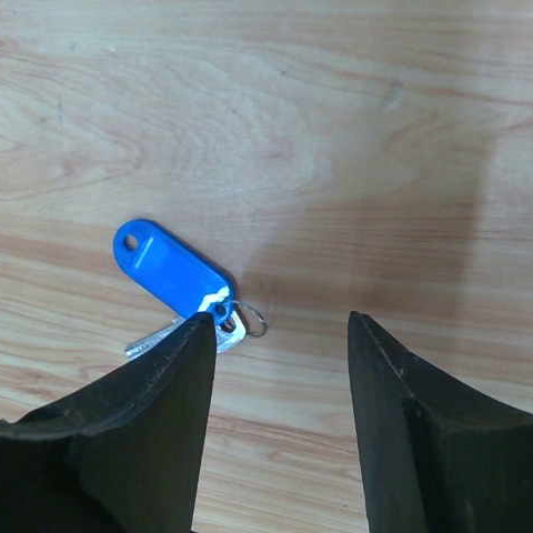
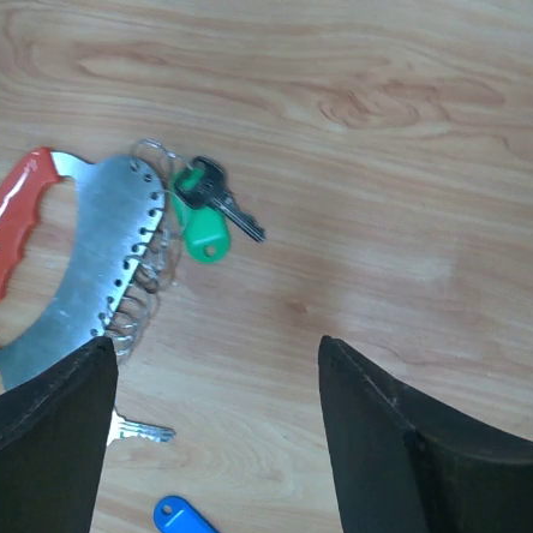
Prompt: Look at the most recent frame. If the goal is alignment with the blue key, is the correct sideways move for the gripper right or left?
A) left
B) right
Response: A

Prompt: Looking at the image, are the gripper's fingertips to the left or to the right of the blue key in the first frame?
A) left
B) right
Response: B

